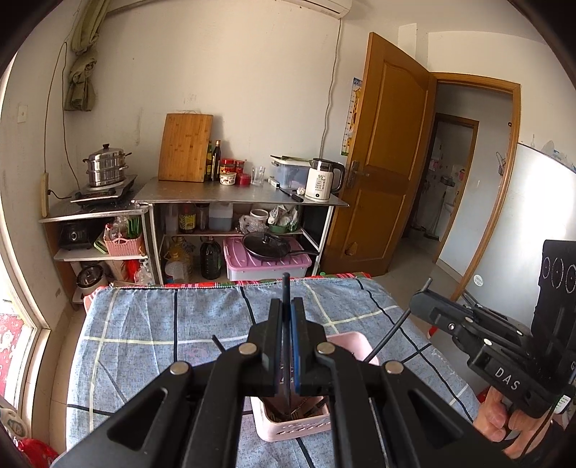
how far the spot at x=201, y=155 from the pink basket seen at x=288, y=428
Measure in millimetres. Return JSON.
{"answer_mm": 1394}
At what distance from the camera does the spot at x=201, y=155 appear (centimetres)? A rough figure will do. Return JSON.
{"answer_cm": 123}
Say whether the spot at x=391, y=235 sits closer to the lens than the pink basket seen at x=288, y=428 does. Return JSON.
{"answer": false}
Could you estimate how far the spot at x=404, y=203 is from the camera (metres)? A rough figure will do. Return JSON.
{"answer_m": 1.66}
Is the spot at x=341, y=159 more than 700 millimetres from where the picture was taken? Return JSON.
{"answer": true}
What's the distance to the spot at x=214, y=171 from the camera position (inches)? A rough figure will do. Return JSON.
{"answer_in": 52}
